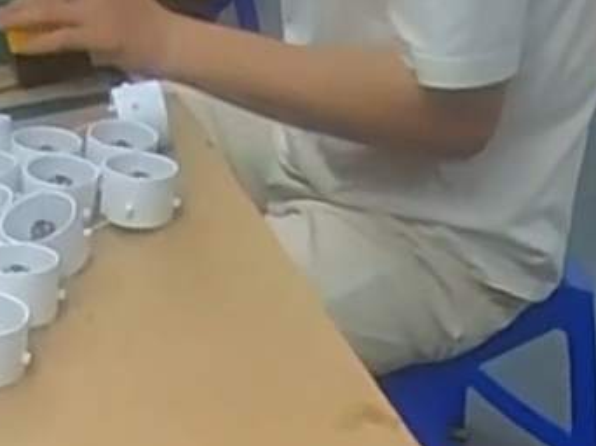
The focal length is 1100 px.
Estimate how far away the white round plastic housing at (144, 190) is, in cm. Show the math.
Opposite edges: (99, 190), (177, 190)
Real size ≈ 5.3 cm
Size in pixels = 177 - 99 = 78 px
Depth = focal length * real size / size in pixels = 1100 * 5.3 / 78 = 74.7 cm
